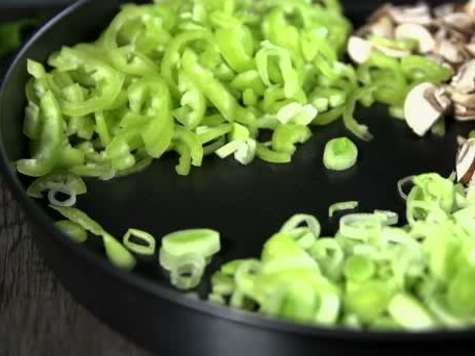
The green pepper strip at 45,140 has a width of 0.010 m.
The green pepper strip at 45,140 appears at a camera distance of 0.620 m.
